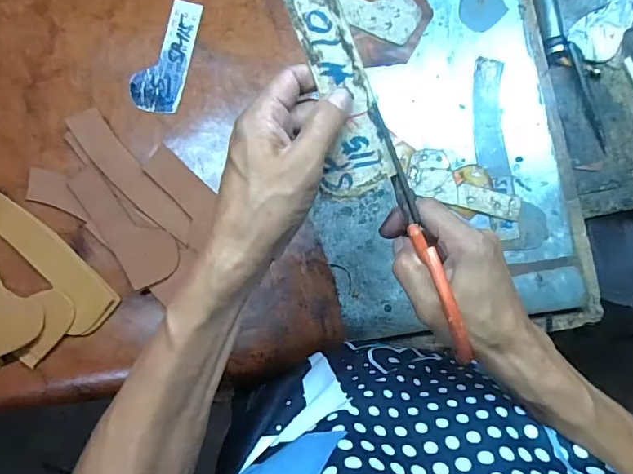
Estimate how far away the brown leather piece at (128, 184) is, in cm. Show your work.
Edge pixels: (76, 114), (187, 244)
True span ≈ 17.2 cm
Span in pixels = √((187 - 76)² + (244 - 114)²) = 171 px
Focal length ≈ 470 px
Distance from the camera = focal length · true span / span in pixels = 470 · 17.2 / 171 = 47.3 cm
